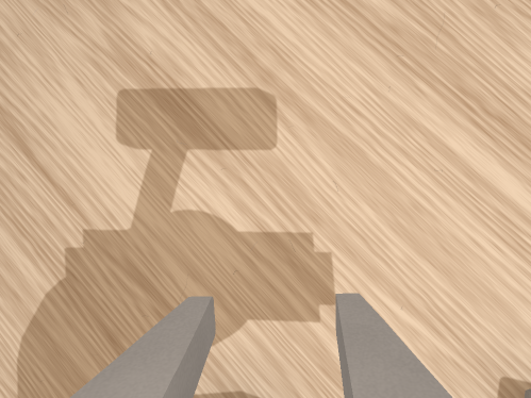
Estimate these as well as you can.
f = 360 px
Say how far the tool tip is from point (22, 137).

17.5 cm

How far to the left or right of where the gripper is pointing is point (524, 71)?

right: 11.0 cm

For point (524, 71), give the up-or-down offset from the gripper's boresight in the wrist image.

up: 7.4 cm

How far forward must the end effector still travel before its fingertips draw level with point (524, 71)?

7.1 cm

